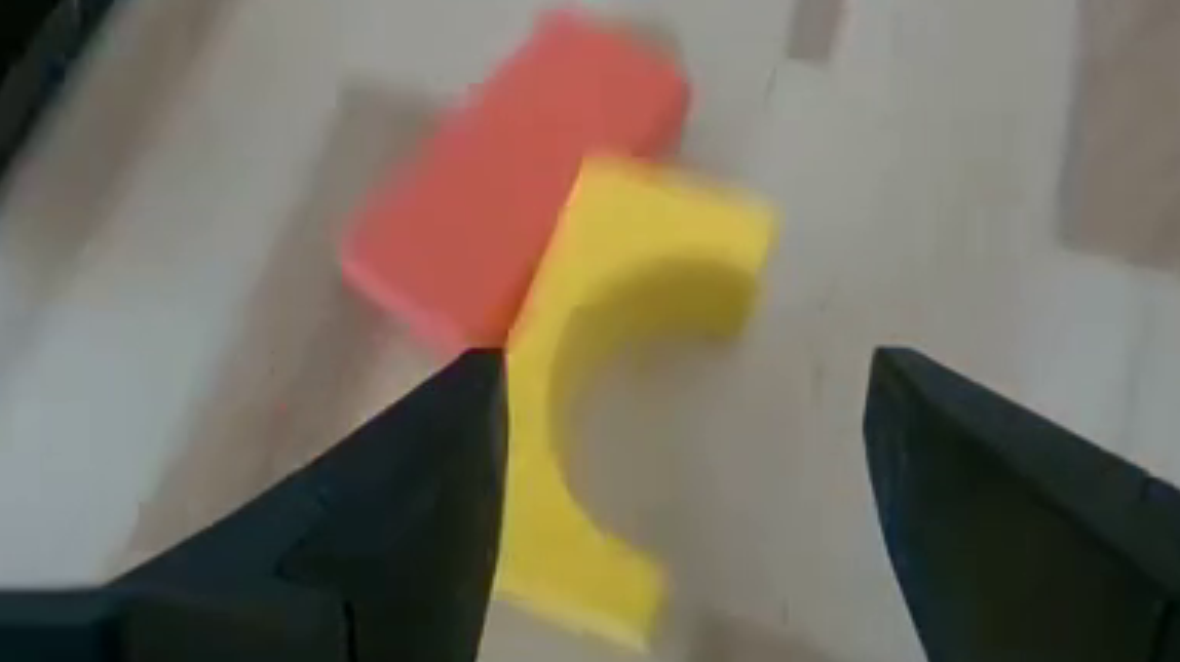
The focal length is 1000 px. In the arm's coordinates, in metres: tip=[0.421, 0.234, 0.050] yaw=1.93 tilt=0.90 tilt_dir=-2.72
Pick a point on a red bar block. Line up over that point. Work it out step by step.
Red bar block: at (506, 173)
Where the gripper would land: (686, 513)
Error right in the image ≈ -0.027 m
Error up in the image ≈ 0.050 m
Image right, in the arm's axes = (cos(yaw), sin(yaw)) = (cos(1.93), sin(1.93)) = (-0.352, 0.936)
Image up, in the arm's axes = (-sin(yaw), cos(yaw)) = (-0.936, -0.352)
Move = error right × image right + error up × image up = -0.027 × (-0.352, 0.936) + 0.050 × (-0.936, -0.352) = (-0.037, -0.043) m
New position = tip + move = (0.421, 0.234) + (-0.037, -0.043) = (0.384, 0.191) m
Length of the move = √((-0.037)² + (-0.043)²) = 0.057 m
Already lined up (within 0.02 m)? 0.057 ≥ 0.02, so no
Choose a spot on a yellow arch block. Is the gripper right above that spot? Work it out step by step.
Yellow arch block: at (630, 324)
Where the gripper would land: (686, 513)
Error right in the image ≈ -0.008 m
Error up in the image ≈ 0.027 m
Image right, in the arm's axes = (cos(yaw), sin(yaw)) = (cos(1.93), sin(1.93)) = (-0.352, 0.936)
Image up, in the arm's axes = (-sin(yaw), cos(yaw)) = (-0.936, -0.352)
Move = error right × image right + error up × image up = -0.008 × (-0.352, 0.936) + 0.027 × (-0.936, -0.352) = (-0.022, -0.017) m
New position = tip + move = (0.421, 0.234) + (-0.022, -0.017) = (0.399, 0.217) m
Length of the move = √((-0.022)² + (-0.017)²) = 0.028 m
Lined up (within 0.02 m)? 0.028 ≥ 0.02, so no
